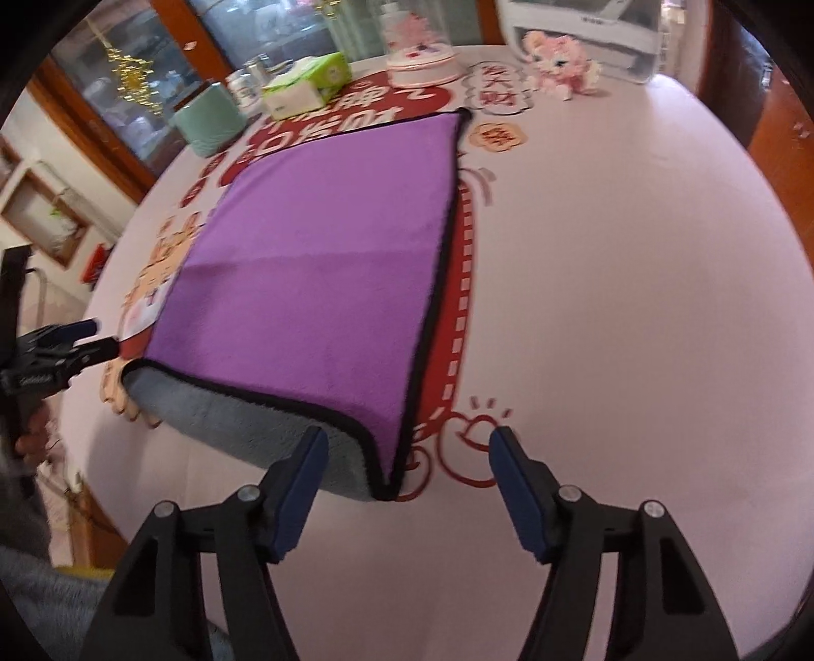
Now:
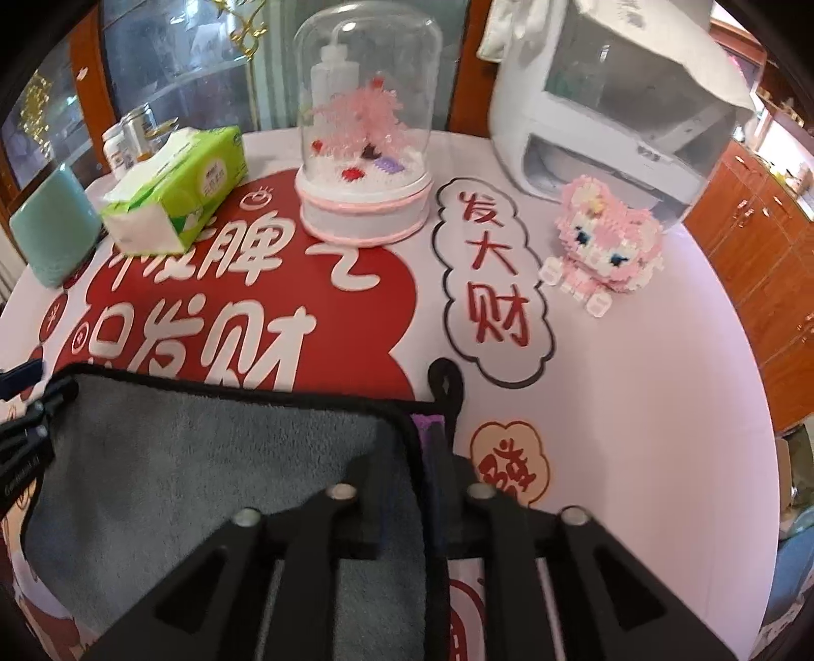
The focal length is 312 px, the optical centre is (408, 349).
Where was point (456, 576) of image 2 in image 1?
[467, 166]
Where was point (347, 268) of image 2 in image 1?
[417, 94]
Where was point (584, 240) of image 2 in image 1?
[538, 59]
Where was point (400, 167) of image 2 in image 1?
[437, 50]
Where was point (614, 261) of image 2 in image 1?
[557, 64]
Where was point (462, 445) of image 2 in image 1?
[472, 129]
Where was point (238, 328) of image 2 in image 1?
[360, 117]
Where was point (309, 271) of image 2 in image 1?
[397, 97]
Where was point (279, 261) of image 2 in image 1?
[381, 97]
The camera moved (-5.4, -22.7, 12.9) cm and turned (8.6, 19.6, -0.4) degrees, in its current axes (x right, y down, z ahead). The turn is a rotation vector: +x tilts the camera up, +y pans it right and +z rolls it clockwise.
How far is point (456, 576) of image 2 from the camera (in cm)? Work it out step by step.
Match in image 1: (467, 166)
Lens distortion: too large to triangulate
Depth ≈ 12.0 cm
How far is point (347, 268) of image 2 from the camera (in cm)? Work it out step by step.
Match in image 1: (417, 94)
Lens distortion: too large to triangulate
Depth ≈ 20.5 cm
